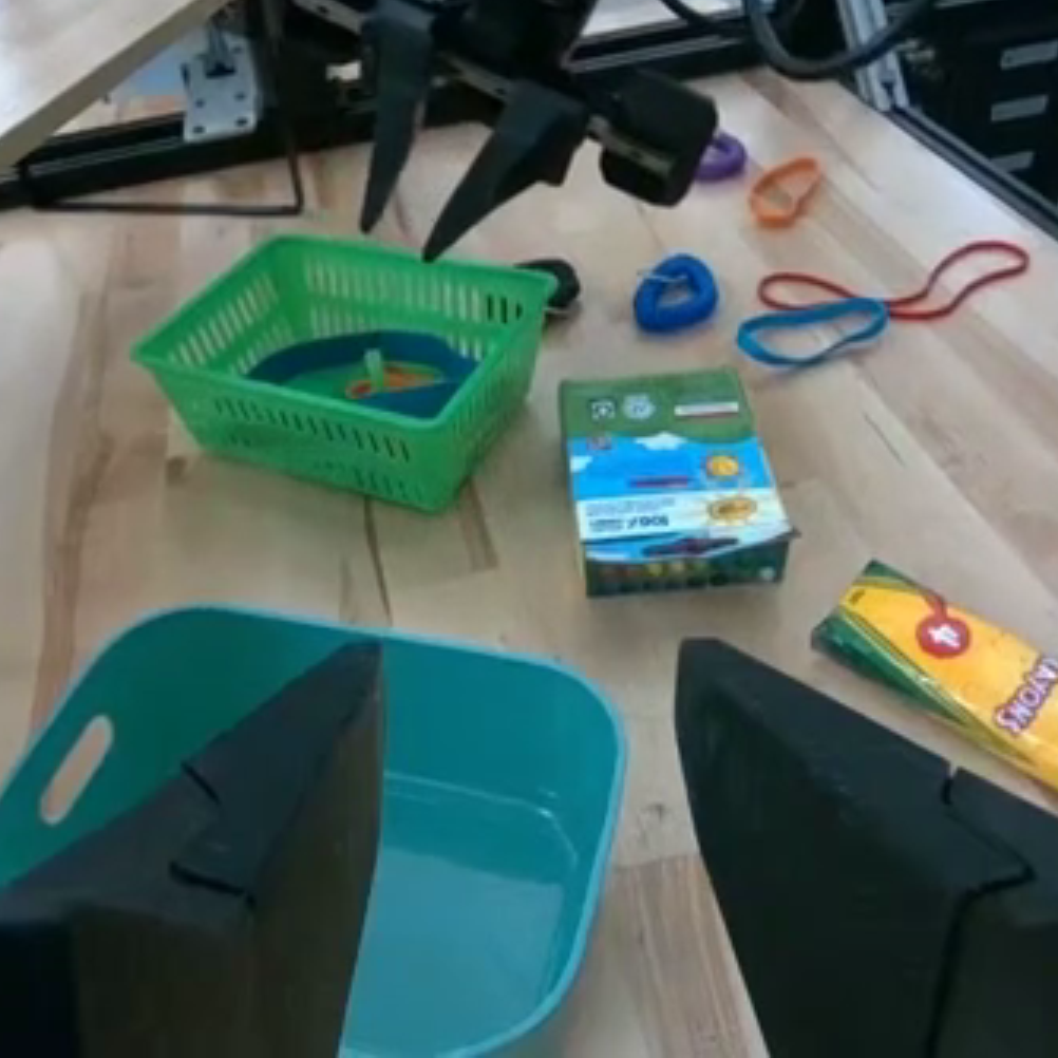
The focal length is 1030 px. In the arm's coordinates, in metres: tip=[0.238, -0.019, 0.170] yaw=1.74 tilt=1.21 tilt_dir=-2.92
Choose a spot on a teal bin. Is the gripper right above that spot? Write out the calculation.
Teal bin: at (473, 844)
Where the gripper would land: below the picture
Gap right in the picture ≈ -0.025 m
Gap up in the picture ≈ 0.090 m
Picture right, in the arm's axes = (cos(yaw), sin(yaw)) = (cos(1.74), sin(1.74)) = (-0.168, 0.986)
Picture up, in the arm's axes = (-sin(yaw), cos(yaw)) = (-0.986, -0.168)
Move = gap right × picture right + gap up × picture up = -0.025 × (-0.168, 0.986) + 0.090 × (-0.986, -0.168) = (-0.085, -0.040) m
Goal = tip + move = (0.238, -0.019) + (-0.085, -0.040) = (0.153, -0.059) m
Distance to move = √((-0.085)² + (-0.040)²) = 0.094 m
Lined up (within 0.02 m)? 0.094 ≥ 0.02, so no
